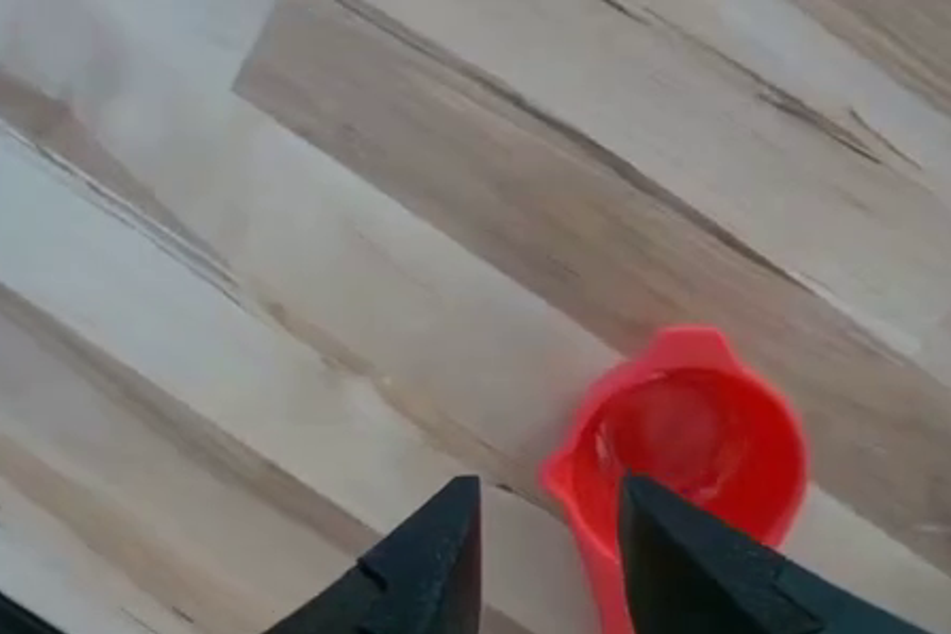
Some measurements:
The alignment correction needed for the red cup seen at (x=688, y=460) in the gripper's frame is 4.6 centimeters right and 3.3 centimeters down.
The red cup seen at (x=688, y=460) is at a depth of 19.7 centimeters.
